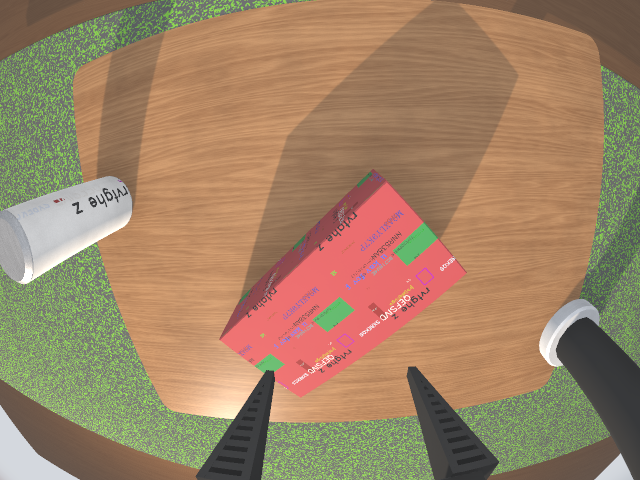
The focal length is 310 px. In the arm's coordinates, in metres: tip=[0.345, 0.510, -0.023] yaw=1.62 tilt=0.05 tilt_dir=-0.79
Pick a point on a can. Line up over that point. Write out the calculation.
Can: pixel (60, 225)
Going straight down, the gripper lands at: (340, 315)
Gap right in the picture ≈ -0.192 m
Gap up in the picture ≈ 0.077 m
Picture right, in the arm's axes = (cos(yaw), sin(yaw)) = (cos(1.62), sin(1.62)) = (-0.049, 0.999)
Picture up, in the arm's axes = (-sin(yaw), cos(yaw)) = (-0.999, -0.049)
Move = gap right * picture right + gap up * picture up = -0.192 * (-0.049, 0.999) + 0.077 * (-0.999, -0.049) = (-0.068, -0.196) m
New position = tip + move = (0.345, 0.510) + (-0.068, -0.196) = (0.277, 0.314) m
Distance to move = sqrt((-0.068)^2 + (-0.196)^2) = 0.207 m
Lined up to begin with (within 0.02 m)? 0.207 >= 0.02, so no
